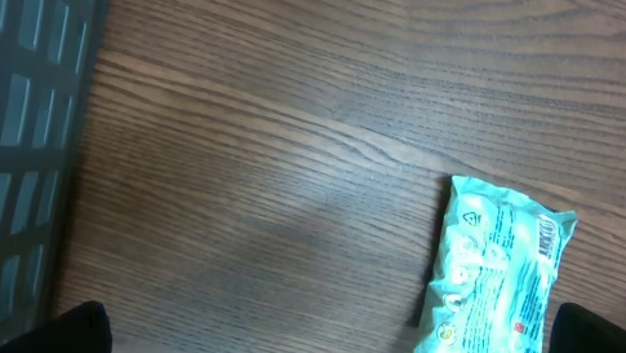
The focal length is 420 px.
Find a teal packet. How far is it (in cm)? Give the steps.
Location: (505, 237)
Edge pixels: (433, 279), (546, 305)
Apparent size = √((546 − 433)² + (305 − 279)²) = 116 px
Physical size ≈ 6.8 cm
Depth = focal length × physical size ÷ apparent size = 420 × 6.8 ÷ 116 = 24.6 cm
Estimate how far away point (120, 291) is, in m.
0.25
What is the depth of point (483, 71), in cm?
27.4
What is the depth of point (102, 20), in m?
0.25
